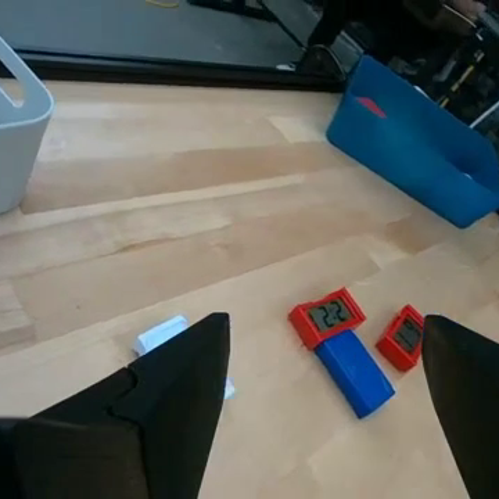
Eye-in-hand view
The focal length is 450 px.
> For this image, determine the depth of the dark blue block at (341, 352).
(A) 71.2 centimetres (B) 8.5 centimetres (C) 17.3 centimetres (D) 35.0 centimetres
D
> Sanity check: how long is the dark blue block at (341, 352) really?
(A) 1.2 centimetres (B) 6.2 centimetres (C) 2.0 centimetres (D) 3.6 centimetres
B
